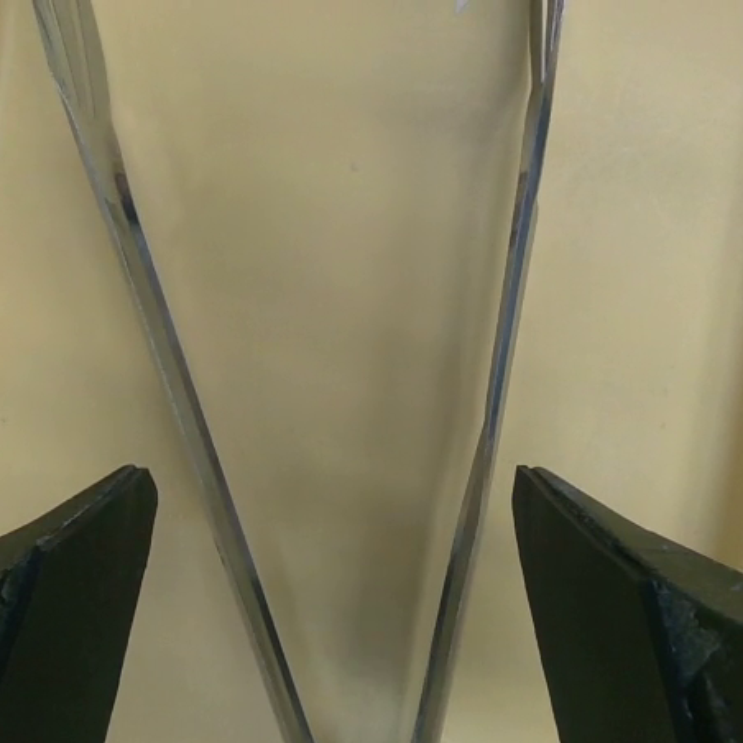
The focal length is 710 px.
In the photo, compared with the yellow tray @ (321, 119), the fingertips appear lower.
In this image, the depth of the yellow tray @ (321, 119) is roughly 18.8 cm.
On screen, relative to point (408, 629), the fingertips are higher.
